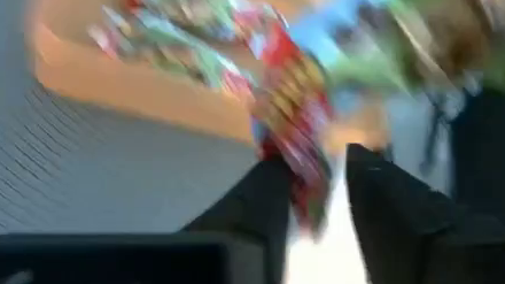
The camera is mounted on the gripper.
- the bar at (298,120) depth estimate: 10 cm
